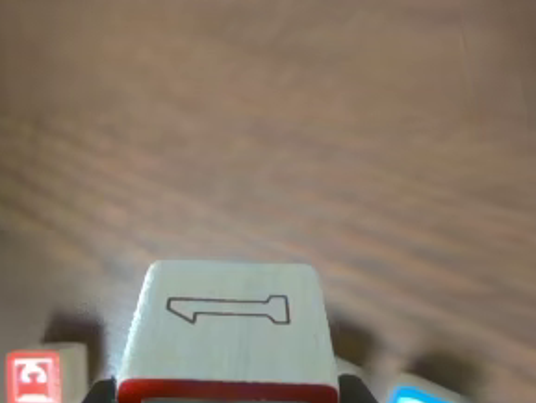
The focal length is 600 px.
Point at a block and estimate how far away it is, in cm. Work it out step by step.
Position in the image: (229, 376)
Endpoints: (117, 392), (335, 399)
Size in pixels = sqrt((335 - 117)^2 + (399 - 392)^2) = 218 px
Real size ≈ 2.8 cm
Depth = focal length * real size / size in pixels = 600 * 2.8 / 218 = 7.7 cm
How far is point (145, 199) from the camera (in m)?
0.324
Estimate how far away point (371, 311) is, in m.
0.288
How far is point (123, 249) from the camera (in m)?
0.326
